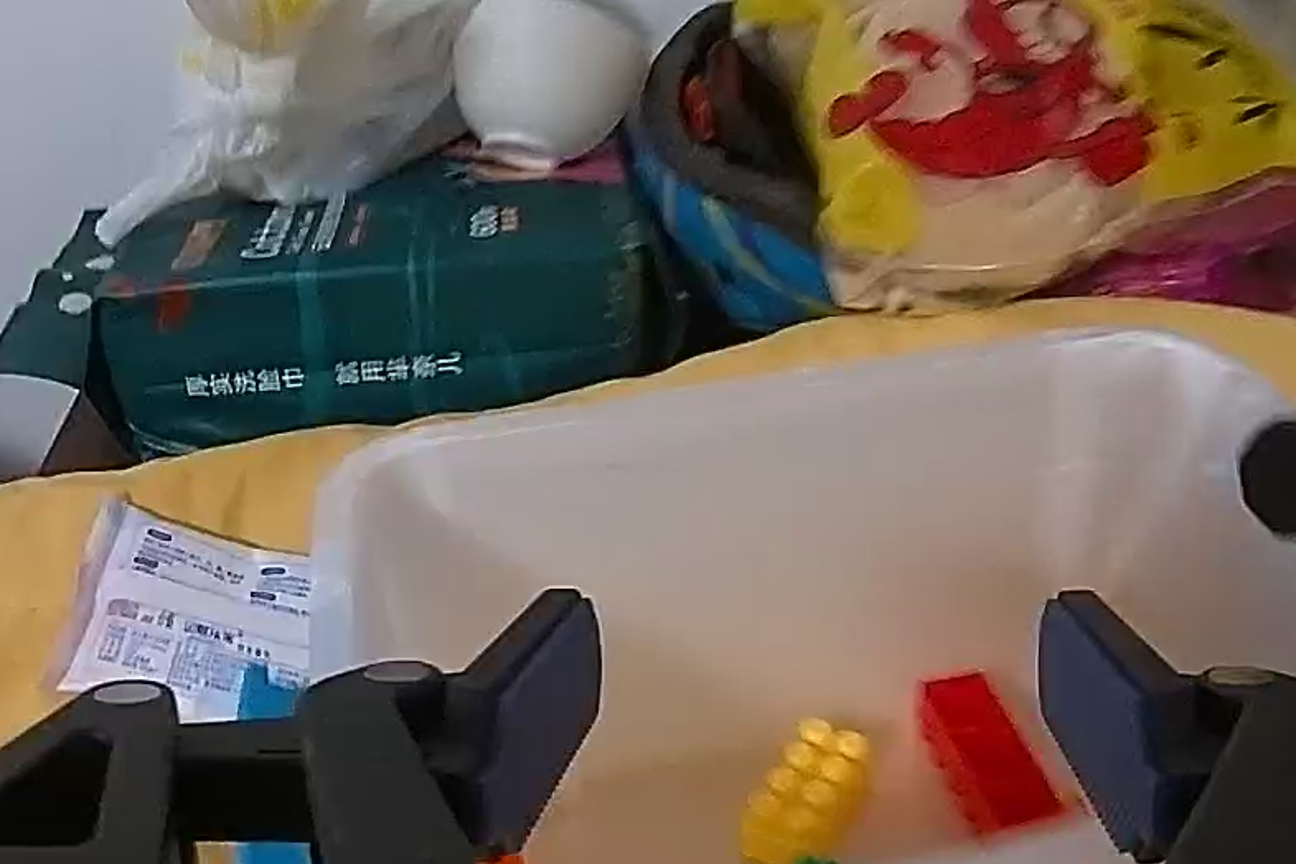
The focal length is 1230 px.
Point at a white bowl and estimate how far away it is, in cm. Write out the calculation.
Position in the image: (548, 73)
Endpoints: (453, 59), (636, 102)
Apparent size = √((636 − 453)² + (102 − 59)²) = 188 px
True size ≈ 9.4 cm
Depth = focal length × true size / apparent size = 1230 × 9.4 / 188 = 61.5 cm
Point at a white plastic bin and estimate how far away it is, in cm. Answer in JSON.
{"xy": [754, 472], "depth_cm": 35.8}
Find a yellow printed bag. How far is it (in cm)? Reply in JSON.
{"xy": [1034, 106], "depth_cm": 49.0}
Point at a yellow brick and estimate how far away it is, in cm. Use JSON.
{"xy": [807, 793], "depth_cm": 36.4}
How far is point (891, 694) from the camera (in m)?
0.411
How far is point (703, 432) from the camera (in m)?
0.346
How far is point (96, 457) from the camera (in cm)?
52.0
